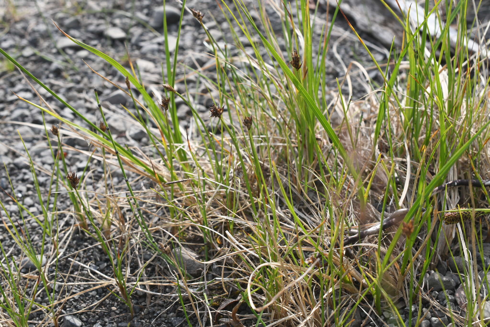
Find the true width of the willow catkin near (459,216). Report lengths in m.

Approximately 0.010 metres.

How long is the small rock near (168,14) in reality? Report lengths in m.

Approximately 0.044 metres.

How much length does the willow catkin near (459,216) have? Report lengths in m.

Approximately 0.030 metres.

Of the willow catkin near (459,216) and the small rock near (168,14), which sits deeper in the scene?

The small rock.

